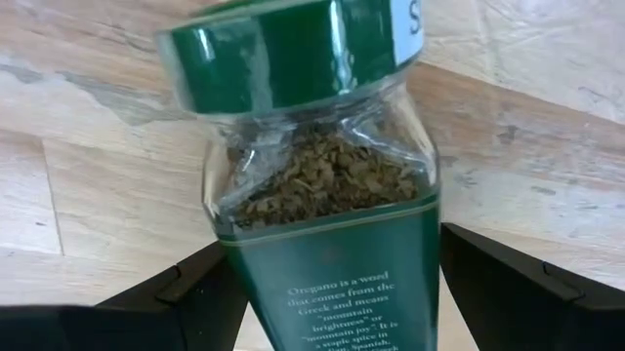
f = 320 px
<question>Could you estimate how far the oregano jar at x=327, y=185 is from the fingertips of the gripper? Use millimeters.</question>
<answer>51 mm</answer>
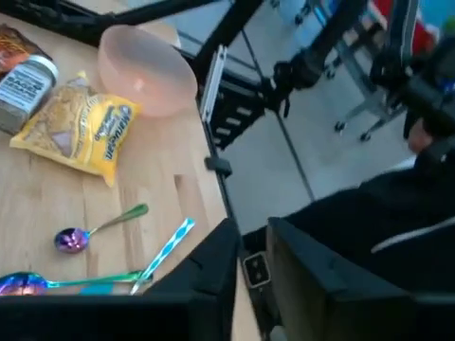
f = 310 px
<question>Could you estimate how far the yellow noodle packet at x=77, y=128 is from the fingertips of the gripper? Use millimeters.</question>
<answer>335 mm</answer>
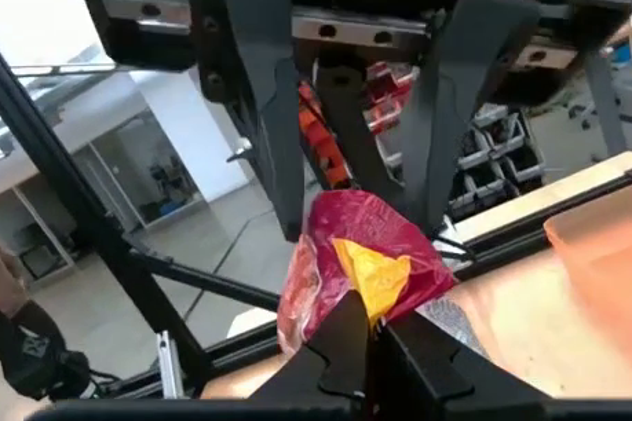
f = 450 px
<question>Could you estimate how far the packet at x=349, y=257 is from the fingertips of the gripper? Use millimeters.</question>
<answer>15 mm</answer>
